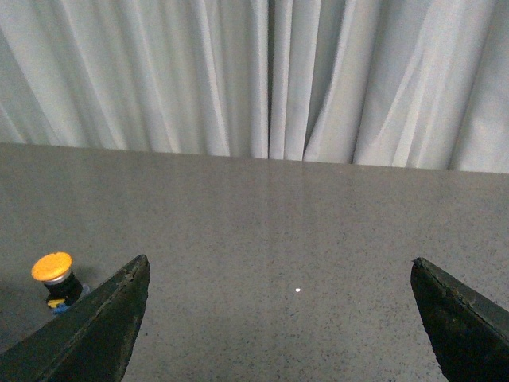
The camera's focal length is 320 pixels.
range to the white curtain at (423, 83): 53.0 cm.
